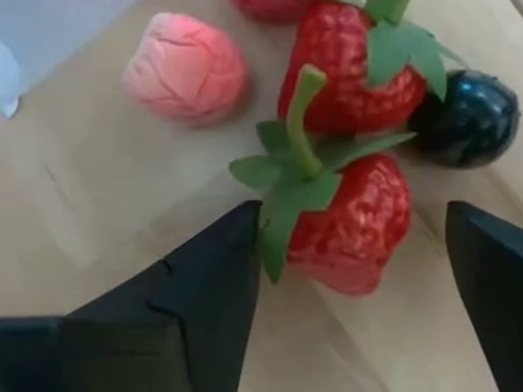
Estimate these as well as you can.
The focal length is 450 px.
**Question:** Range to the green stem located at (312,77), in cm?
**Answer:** ~8.6 centimetres

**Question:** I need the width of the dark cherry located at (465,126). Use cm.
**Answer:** ~2.3 centimetres

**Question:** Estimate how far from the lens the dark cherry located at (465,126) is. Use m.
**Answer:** ~0.097 metres

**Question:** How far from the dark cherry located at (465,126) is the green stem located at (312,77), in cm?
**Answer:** ~3.6 centimetres

